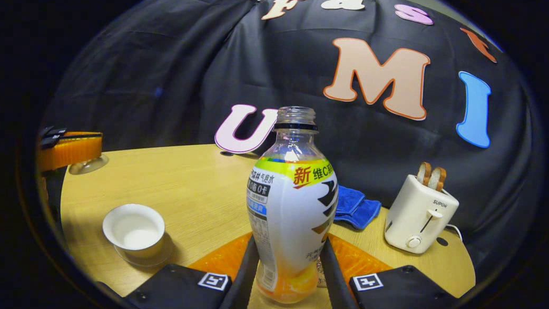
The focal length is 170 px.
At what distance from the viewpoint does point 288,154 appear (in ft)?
0.353

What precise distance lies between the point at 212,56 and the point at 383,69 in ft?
3.179

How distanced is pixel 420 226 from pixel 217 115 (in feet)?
3.521

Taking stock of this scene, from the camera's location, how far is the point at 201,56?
0.795m

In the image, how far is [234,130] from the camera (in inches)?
34.01

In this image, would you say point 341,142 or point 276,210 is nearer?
point 276,210

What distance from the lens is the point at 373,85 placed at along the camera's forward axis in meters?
0.496

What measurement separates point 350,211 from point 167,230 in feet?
1.553

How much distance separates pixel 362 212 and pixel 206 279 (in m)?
0.503

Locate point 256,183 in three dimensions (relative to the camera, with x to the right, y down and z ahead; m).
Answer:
(-0.012, 0.021, 0.105)

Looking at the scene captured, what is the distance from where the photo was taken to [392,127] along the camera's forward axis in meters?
0.499

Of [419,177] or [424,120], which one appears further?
[424,120]

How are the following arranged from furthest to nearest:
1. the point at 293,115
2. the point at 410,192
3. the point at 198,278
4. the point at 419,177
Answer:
the point at 419,177
the point at 410,192
the point at 293,115
the point at 198,278

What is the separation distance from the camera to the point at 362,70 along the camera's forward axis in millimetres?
502

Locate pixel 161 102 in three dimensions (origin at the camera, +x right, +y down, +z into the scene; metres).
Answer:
(-0.620, -0.324, 0.721)

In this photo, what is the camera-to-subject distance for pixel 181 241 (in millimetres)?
223

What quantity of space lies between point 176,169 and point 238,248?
48.8cm

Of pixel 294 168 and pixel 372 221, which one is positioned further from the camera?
pixel 372 221

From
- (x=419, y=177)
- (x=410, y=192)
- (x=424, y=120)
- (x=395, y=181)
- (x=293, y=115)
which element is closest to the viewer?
(x=293, y=115)

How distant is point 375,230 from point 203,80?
3.916ft

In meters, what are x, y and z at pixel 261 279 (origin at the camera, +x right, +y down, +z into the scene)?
(-0.018, 0.145, 0.128)

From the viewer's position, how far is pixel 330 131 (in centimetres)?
67.1

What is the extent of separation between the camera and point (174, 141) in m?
0.885
